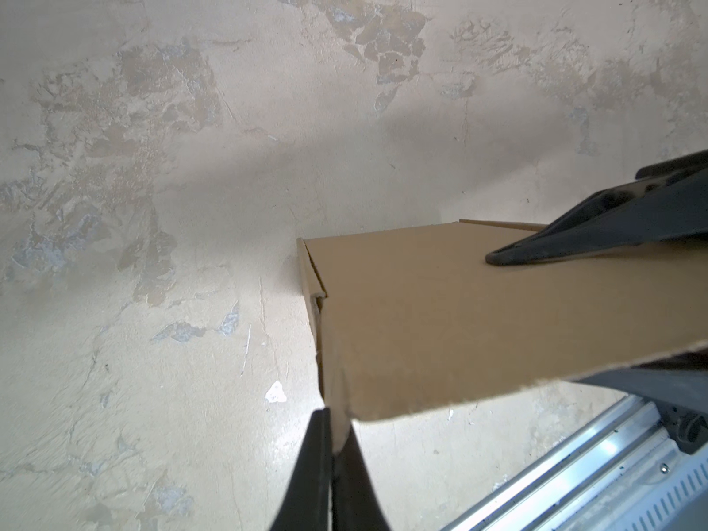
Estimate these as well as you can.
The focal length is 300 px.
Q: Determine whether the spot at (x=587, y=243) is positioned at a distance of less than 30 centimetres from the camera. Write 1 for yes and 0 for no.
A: 1
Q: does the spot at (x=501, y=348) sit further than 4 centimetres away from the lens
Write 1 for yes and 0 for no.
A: 1
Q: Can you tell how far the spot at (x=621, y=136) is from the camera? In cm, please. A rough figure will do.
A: 38 centimetres
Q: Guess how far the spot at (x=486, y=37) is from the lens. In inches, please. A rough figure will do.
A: 13 inches
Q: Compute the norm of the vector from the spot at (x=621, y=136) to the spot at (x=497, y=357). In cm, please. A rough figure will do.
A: 44 centimetres
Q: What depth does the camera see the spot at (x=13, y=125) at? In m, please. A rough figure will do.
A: 0.21 metres
